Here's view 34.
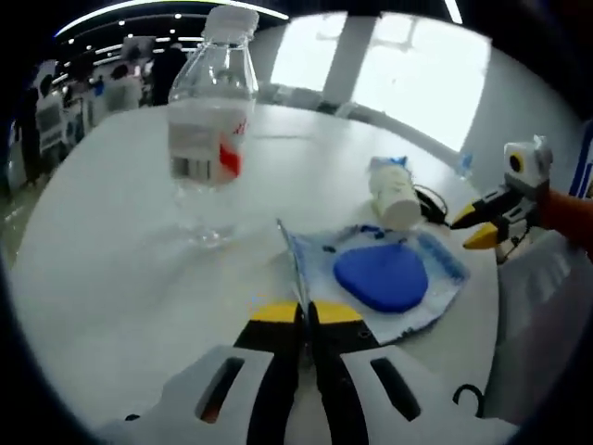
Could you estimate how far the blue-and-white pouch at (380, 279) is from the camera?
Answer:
15.5 cm.
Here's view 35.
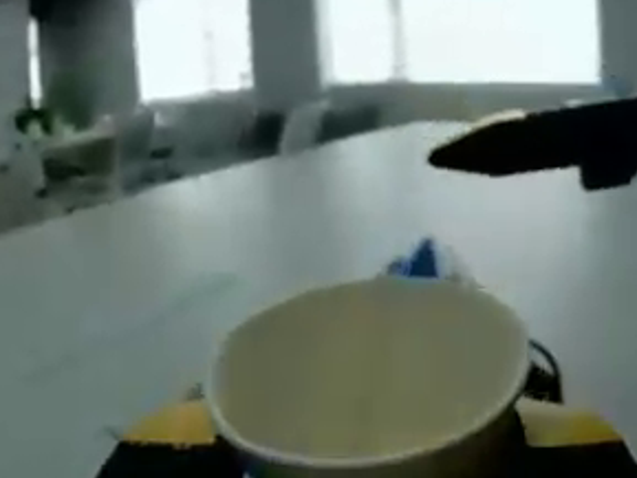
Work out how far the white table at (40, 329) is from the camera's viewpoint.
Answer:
45.7 cm.
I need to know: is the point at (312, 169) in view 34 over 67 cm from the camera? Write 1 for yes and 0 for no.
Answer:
0
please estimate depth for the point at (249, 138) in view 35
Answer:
266.2 cm.
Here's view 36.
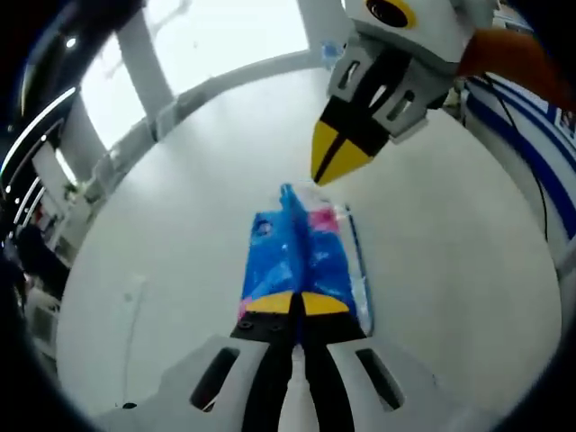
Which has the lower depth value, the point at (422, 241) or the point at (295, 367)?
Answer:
The point at (295, 367).
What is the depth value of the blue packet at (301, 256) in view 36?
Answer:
14.2 cm.
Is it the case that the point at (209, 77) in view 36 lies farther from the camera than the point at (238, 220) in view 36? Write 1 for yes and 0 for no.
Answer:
1
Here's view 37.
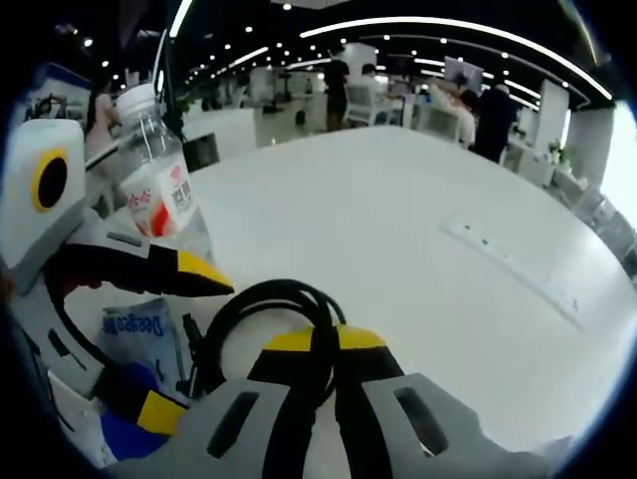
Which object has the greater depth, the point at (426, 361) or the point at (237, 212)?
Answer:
The point at (237, 212).
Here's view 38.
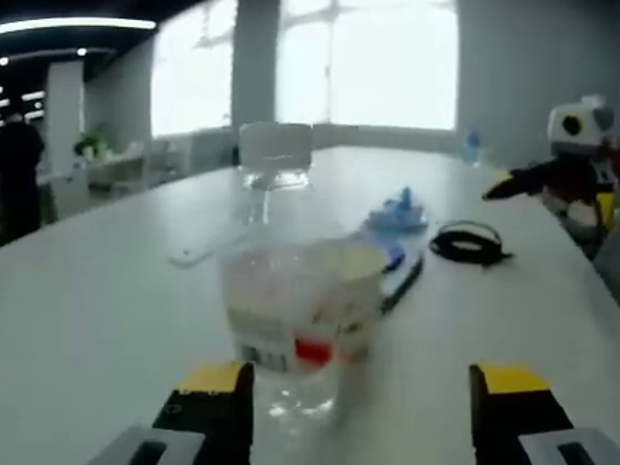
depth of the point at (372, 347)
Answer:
23.6 cm.
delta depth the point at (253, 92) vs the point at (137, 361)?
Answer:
275.3 cm.
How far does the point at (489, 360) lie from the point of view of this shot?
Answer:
20.1 cm.
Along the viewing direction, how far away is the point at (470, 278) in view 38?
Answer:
33.0 cm.
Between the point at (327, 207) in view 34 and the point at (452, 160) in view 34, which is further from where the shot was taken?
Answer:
The point at (452, 160) in view 34.
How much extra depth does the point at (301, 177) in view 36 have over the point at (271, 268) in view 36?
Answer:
11.6 cm.
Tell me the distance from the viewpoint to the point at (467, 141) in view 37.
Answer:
161.4 cm.
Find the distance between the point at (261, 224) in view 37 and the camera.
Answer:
24.6 cm.
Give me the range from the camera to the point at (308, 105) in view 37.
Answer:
408.5 cm.
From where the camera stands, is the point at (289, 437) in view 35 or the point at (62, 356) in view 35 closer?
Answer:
The point at (289, 437) in view 35.
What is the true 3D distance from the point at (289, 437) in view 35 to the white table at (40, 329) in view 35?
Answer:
47.0 cm.
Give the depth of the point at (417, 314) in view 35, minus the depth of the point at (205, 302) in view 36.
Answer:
-4.0 cm.
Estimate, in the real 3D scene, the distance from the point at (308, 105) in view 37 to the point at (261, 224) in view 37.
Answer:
479.3 cm.
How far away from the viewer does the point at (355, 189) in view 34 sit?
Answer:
31.6 cm.
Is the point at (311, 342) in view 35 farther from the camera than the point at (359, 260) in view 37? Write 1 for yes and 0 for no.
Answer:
0
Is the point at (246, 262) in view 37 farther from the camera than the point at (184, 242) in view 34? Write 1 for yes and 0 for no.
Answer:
1
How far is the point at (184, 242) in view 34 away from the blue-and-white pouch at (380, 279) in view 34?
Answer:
17.1 cm.
